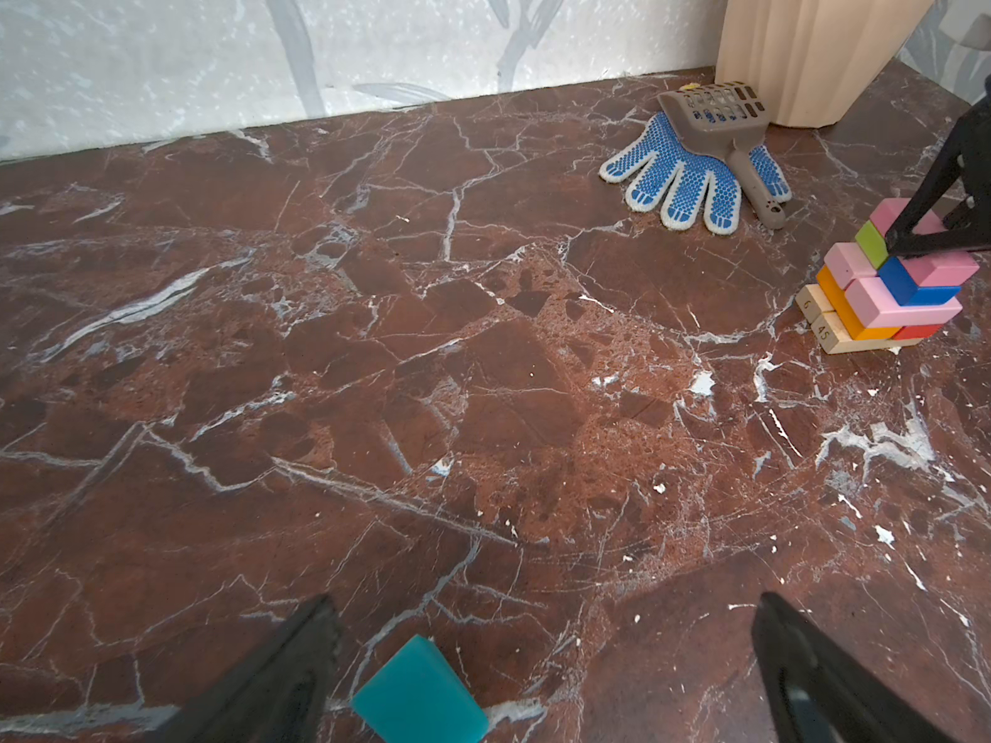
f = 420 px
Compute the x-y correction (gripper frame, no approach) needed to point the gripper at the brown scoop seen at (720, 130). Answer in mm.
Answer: Right: 171 mm, then up: 101 mm.
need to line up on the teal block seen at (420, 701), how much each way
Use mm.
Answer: Left: 47 mm, then down: 89 mm.
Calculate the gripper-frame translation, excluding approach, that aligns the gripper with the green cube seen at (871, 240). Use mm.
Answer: Right: 225 mm, then up: 35 mm.
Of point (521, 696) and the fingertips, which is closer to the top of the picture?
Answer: The fingertips.
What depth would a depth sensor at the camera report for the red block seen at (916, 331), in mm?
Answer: Roughly 287 mm.
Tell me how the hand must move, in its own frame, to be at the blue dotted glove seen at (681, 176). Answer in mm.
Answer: Right: 131 mm, then up: 65 mm, then forward: 362 mm.
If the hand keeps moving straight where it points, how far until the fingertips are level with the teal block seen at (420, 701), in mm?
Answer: Roughly 31 mm.
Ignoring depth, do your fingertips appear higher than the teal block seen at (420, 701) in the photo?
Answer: Yes.
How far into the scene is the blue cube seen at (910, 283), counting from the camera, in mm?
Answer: Roughly 262 mm.
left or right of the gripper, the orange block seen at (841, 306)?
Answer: Right.
